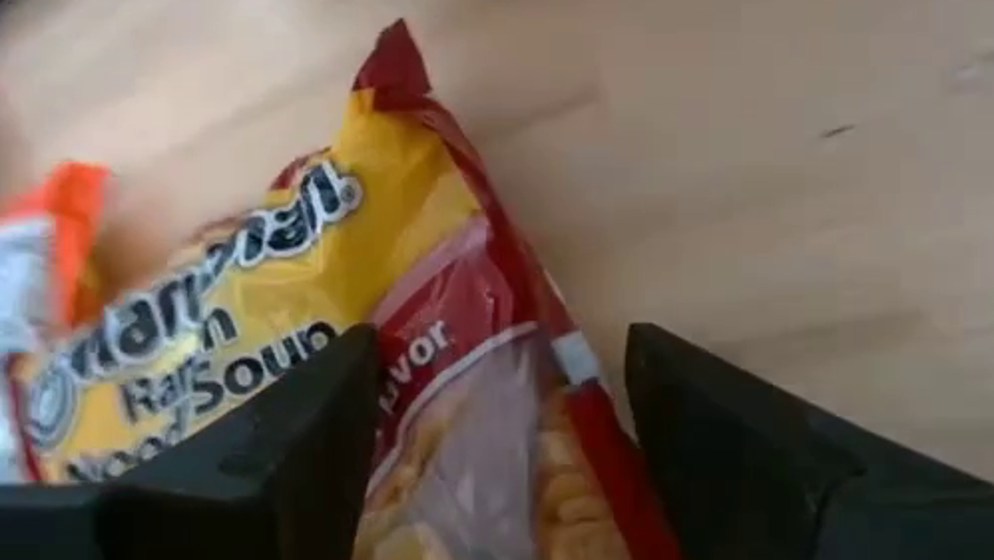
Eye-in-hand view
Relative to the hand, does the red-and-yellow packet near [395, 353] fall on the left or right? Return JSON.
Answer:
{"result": "left"}
